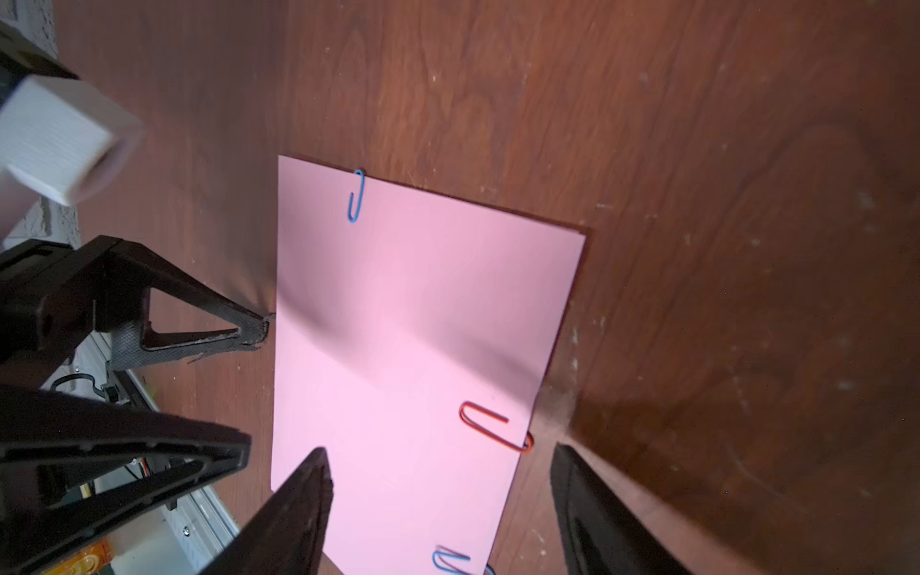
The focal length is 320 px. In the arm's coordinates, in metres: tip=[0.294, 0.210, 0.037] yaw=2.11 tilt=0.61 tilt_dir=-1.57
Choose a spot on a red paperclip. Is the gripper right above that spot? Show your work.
Red paperclip: at (467, 404)
Spot straight below the gripper: (485, 418)
Error right in the image ~ -0.007 m
Error up in the image ~ 0.003 m
Image right, in the arm's axes = (cos(yaw), sin(yaw)) = (cos(2.11), sin(2.11)) = (-0.513, 0.858)
Image up, in the arm's axes = (-sin(yaw), cos(yaw)) = (-0.858, -0.513)
Move = error right * image right + error up * image up = -0.007 * (-0.513, 0.858) + 0.003 * (-0.858, -0.513) = (0.001, -0.008) m
Target = tip + move = (0.294, 0.210) + (0.001, -0.008) = (0.295, 0.202) m
Length of the move = sqrt(0.001**2 + (-0.008)**2) = 0.008 m
Lined up (within 0.02 m)? 0.008 < 0.02, so yes
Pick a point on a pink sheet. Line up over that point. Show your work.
Pink sheet: at (423, 296)
Spot straight below the gripper: (485, 418)
Error right in the image ~ -0.027 m
Error up in the image ~ 0.040 m
Image right, in the arm's axes = (cos(yaw), sin(yaw)) = (cos(2.11), sin(2.11)) = (-0.513, 0.858)
Image up, in the arm's axes = (-sin(yaw), cos(yaw)) = (-0.858, -0.513)
Move = error right * image right + error up * image up = -0.027 * (-0.513, 0.858) + 0.040 * (-0.858, -0.513) = (-0.020, -0.044) m
Target = tip + move = (0.294, 0.210) + (-0.020, -0.044) = (0.274, 0.166) m
Length of the move = sqrt((-0.020)**2 + (-0.044)**2) = 0.048 m
Lined up already (within 0.02 m)? 0.048 >= 0.02, so no
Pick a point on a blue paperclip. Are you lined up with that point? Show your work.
Blue paperclip: at (352, 218)
Spot straight below the gripper: (485, 418)
Error right in the image ~ -0.064 m
Error up in the image ~ 0.068 m
Image right, in the arm's axes = (cos(yaw), sin(yaw)) = (cos(2.11), sin(2.11)) = (-0.513, 0.858)
Image up, in the arm's axes = (-sin(yaw), cos(yaw)) = (-0.858, -0.513)
Move = error right * image right + error up * image up = -0.064 * (-0.513, 0.858) + 0.068 * (-0.858, -0.513) = (-0.026, -0.090) m
Target = tip + move = (0.294, 0.210) + (-0.026, -0.090) = (0.268, 0.120) m
Length of the move = sqrt((-0.026)**2 + (-0.090)**2) = 0.094 m
Lined up (within 0.02 m)? 0.094 >= 0.02, so no
